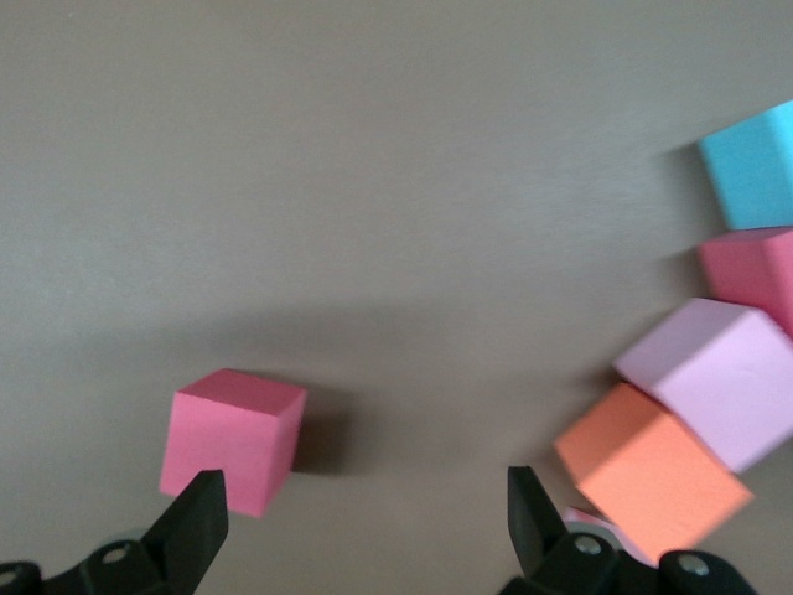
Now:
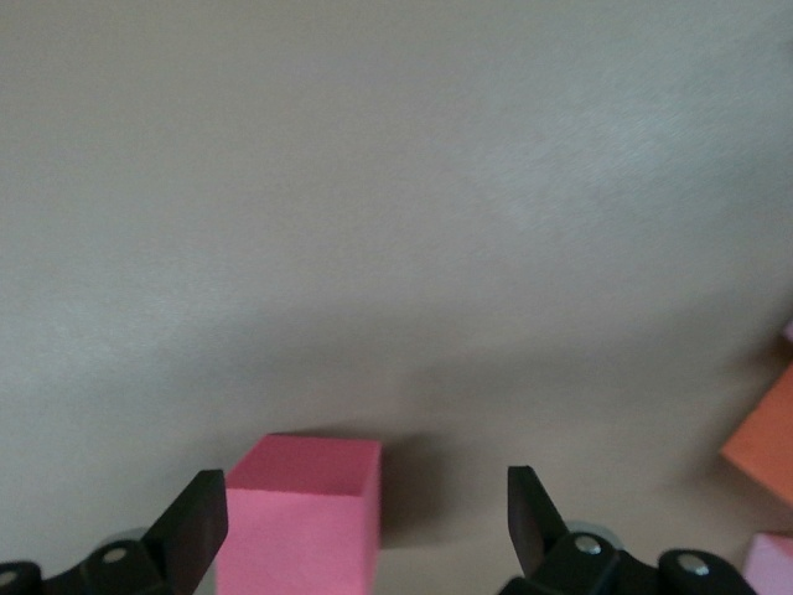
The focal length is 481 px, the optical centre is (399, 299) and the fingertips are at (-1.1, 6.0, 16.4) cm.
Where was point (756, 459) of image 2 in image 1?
[574, 451]
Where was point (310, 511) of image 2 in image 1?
[240, 420]
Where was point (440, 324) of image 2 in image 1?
[368, 310]
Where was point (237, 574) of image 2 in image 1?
[180, 457]
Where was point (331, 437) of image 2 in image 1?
[271, 379]
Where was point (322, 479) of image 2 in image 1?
[254, 401]
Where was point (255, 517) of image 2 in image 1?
[201, 419]
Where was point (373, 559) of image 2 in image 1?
[284, 474]
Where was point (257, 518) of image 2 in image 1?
[202, 420]
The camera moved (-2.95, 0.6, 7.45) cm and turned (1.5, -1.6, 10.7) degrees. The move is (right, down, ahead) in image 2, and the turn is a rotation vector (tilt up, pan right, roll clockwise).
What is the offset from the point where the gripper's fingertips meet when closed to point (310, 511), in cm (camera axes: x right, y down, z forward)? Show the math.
In image 1: (240, 420)
Lens distortion: small
Corrected for the turn = (240, 420) rotated by (-1.5, 1.6, -10.7) degrees = (280, 459)
Parallax in y = 459 - 511 = -52 px
Pixels from centre = 459 - 299 = 160 px
Depth = (focal length · move down - pixels from centre · move ahead) / parallax = (481 · 0.6 - 160 · 7.45) / (-52) = (288.6 - 1192) / (-52) = -903.4 / (-52) = 17.4 cm
Right of the camera = (x - centre x) · depth / focal length = (310 - 399) · 17.4 / 481 = -3.2 cm
Down from the camera = (y - centre y) · depth / focal length = (511 - 299) · 17.4 / 481 = 7.7 cm
Offset = (right, down, depth) - fingertips = (-3.2, 7.7, 17.4) - (-1.1, 6.0, 16.4) = (-2.1, 1.7, 1.0) cm
Would the fingertips close on that exact spot? maybe
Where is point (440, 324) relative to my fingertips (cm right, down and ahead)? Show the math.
In image 1: (368, 310)
Lens distortion: small
Corrected for the turn = (368, 310) rotated by (-1.5, 1.6, -10.7) degrees = (385, 327)
Parallax in x = 385 - 440 = -55 px
Pixels from centre = 385 - 399 = -14 px
Depth = (focal length · move right - pixels from centre · move ahead) / parallax = (481 · (-2.95) - (-14) · 7.45) / (-55) = (-1418.95 - (-104.3)) / (-55) = -1314.65 / (-55) = 23.9 cm
Right of the camera = (x - centre x) · depth / focal length = (440 - 399) · 23.9 / 481 = 2.0 cm
Down from the camera = (y - centre y) · depth / focal length = (324 - 299) · 23.9 / 481 = 1.2 cm
Offset = (right, down, depth) - fingertips = (2.0, 1.2, 23.9) - (-1.1, 6.0, 16.4) = (3.1, -4.8, 7.5) cm
Would the fingertips close on that exact spot? no
